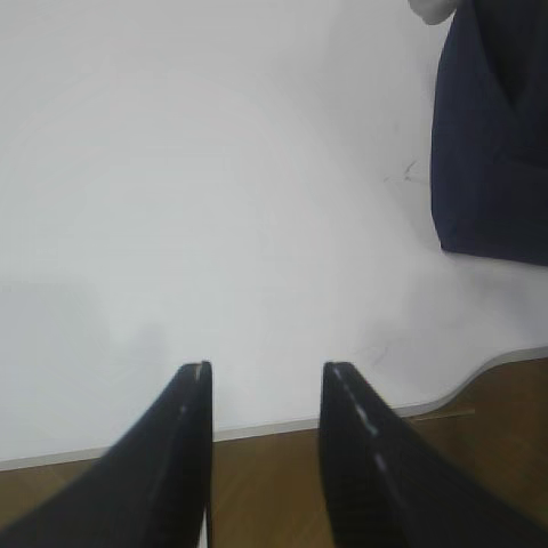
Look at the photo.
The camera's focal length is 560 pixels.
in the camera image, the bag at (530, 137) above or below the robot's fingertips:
Above.
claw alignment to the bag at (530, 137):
13.3 centimeters right / 2.9 centimeters up.
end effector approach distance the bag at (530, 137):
18.7 centimeters.
